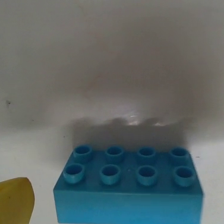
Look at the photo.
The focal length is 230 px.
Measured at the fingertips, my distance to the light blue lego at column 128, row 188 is 0.2 in.
